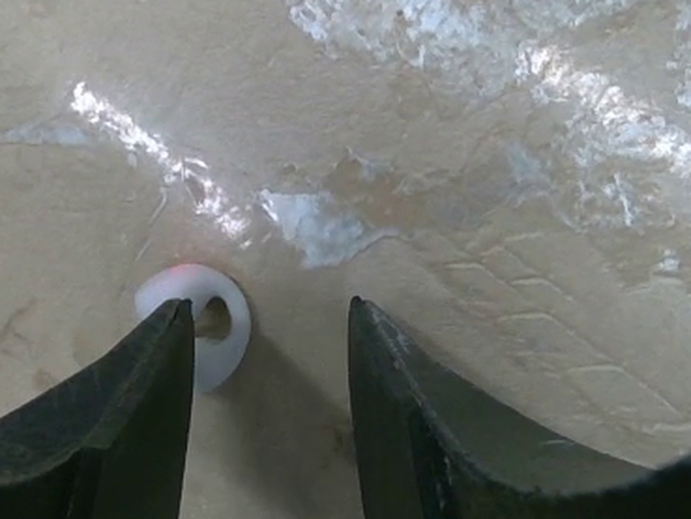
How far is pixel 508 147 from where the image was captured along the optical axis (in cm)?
14.8

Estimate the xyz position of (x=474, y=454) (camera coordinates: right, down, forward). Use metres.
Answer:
(0.012, 0.019, 0.074)

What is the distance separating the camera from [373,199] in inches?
6.08

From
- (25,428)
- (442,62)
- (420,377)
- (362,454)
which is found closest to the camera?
(25,428)

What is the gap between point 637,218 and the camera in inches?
5.71

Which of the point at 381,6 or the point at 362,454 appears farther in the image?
the point at 381,6

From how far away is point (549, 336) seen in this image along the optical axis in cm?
15.1

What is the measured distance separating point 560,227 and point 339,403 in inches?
2.31

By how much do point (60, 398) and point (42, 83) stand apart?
10.3 cm

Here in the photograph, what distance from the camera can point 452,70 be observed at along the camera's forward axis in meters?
0.148

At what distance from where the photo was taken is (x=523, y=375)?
0.153m

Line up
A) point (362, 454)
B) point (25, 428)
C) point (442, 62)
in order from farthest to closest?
point (442, 62)
point (362, 454)
point (25, 428)

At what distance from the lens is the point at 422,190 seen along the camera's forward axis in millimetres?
152

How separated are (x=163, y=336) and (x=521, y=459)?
0.064 m

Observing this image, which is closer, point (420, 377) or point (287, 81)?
point (420, 377)

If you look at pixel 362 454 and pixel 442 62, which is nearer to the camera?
pixel 362 454

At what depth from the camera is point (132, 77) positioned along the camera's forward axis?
0.162 metres

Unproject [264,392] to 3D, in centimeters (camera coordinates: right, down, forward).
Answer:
(-1.8, 2.9, 16.4)

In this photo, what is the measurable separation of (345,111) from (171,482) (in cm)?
8.1

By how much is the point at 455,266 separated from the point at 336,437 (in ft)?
0.149

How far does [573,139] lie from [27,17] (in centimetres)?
12.5

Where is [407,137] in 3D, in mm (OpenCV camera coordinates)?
(12, -25, 152)

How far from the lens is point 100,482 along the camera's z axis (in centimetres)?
6.9
